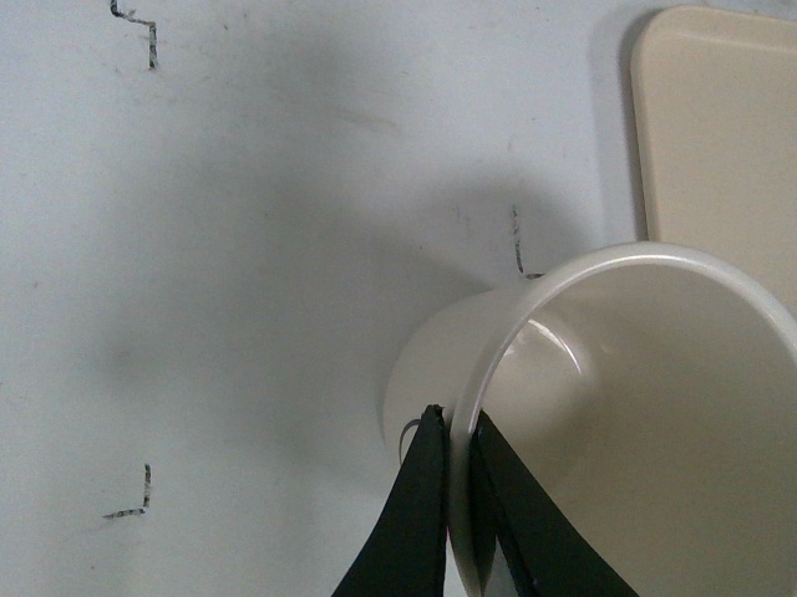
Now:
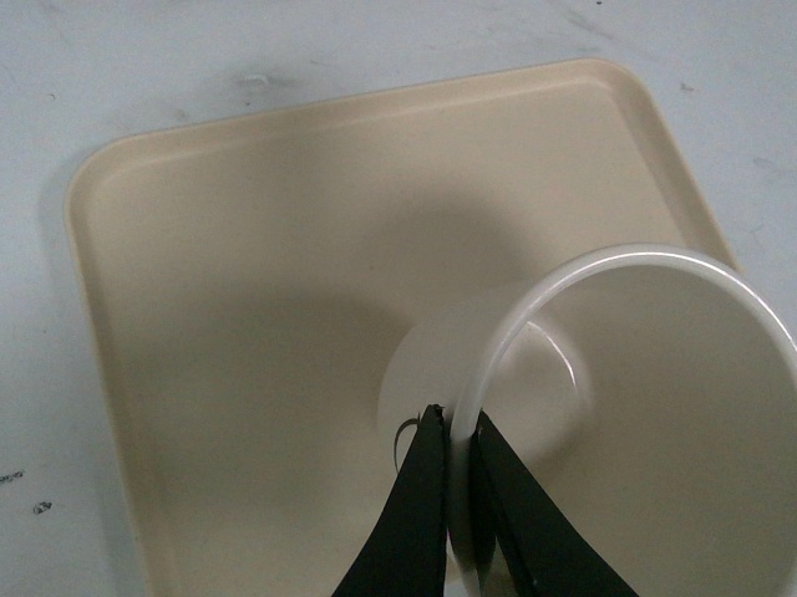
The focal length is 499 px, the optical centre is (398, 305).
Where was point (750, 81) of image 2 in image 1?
out of view
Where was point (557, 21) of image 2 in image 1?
out of view
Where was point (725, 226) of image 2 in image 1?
out of view
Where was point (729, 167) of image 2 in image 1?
out of view
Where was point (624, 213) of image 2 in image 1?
out of view
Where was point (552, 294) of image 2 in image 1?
moved
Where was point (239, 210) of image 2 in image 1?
[731, 101]
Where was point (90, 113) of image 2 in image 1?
out of view
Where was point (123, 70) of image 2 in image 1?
out of view
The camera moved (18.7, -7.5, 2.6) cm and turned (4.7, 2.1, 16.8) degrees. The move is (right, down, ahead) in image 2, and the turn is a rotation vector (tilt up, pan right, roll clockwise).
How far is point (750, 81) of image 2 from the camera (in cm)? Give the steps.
In image 1: out of view, so can't triangulate
Depth ≈ 30.2 cm
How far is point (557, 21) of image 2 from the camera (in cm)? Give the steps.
In image 1: out of view, so can't triangulate
Depth ≈ 28.8 cm
